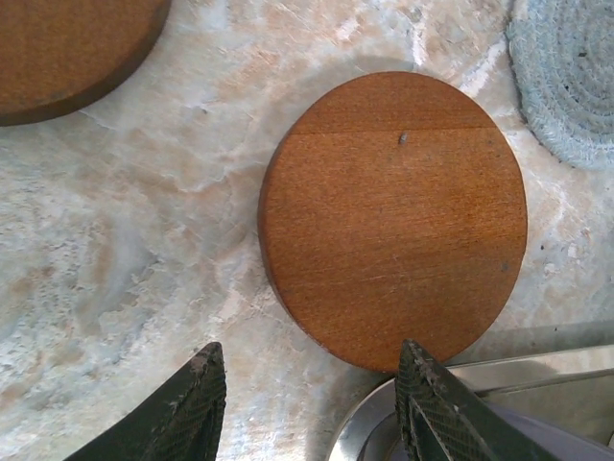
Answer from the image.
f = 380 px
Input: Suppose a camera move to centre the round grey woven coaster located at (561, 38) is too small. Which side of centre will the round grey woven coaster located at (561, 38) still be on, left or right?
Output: right
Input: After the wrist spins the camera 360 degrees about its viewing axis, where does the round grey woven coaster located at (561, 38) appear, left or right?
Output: right
